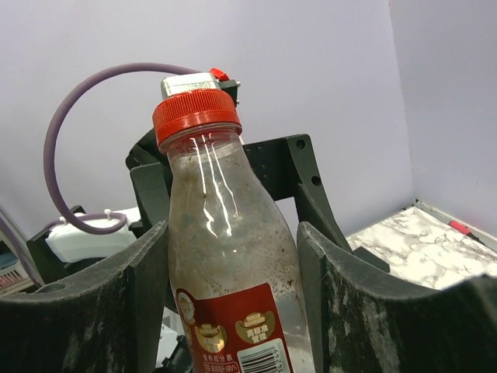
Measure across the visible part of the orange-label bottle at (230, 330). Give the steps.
Actual size ≈ 3.9 cm
Endpoints: (186, 333), (281, 328)
Apparent size = √((281 − 186)² + (333 − 328)²) = 95 px
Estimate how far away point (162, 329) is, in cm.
57.3
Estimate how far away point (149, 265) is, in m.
0.11
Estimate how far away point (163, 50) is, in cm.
64.4
